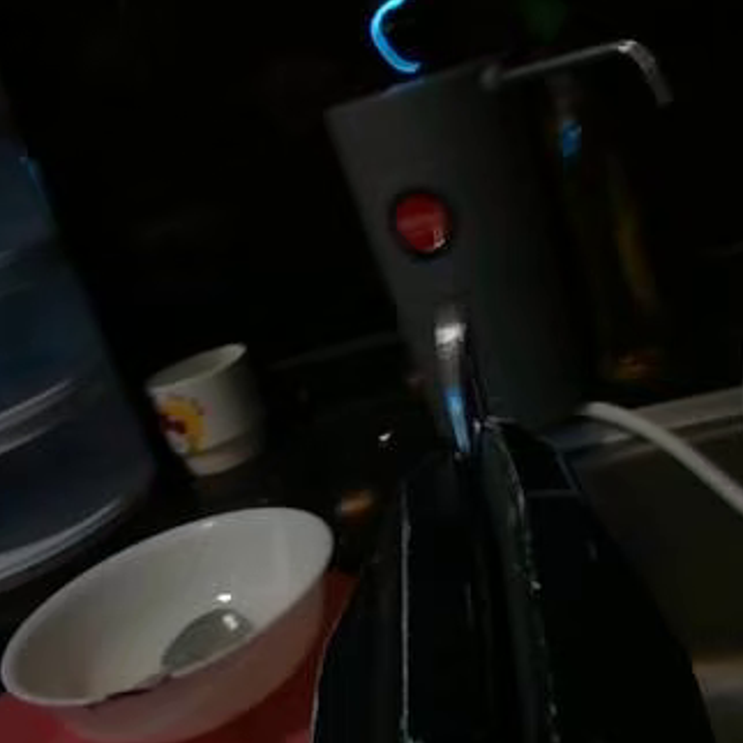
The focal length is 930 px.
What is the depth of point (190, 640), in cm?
45.3
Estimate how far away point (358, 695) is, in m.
0.07
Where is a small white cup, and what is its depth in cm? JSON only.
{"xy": [211, 404], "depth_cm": 72.9}
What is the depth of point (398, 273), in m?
0.61
